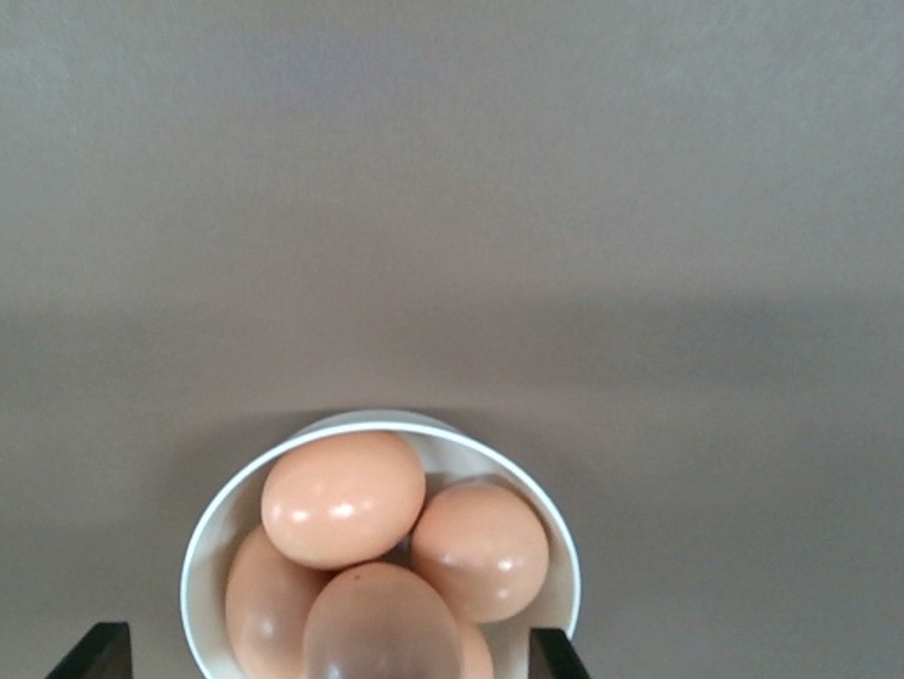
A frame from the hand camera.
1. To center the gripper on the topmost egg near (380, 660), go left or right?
I'm going with right.
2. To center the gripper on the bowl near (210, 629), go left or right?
I'm going with left.
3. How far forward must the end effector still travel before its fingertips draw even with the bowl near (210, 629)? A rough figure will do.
Looks like 5 centimeters.
